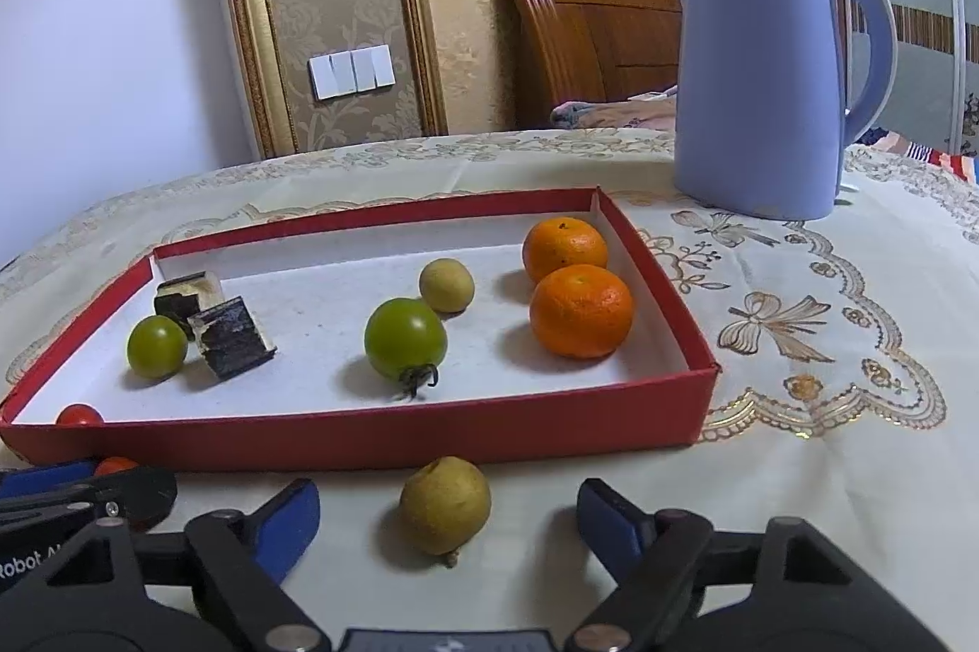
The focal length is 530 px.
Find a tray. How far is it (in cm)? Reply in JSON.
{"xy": [350, 438], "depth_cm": 17.1}
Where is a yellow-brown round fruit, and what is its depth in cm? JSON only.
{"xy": [445, 505], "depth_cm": 14.4}
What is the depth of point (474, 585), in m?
0.143
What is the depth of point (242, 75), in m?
0.830
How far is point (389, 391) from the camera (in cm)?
22.2
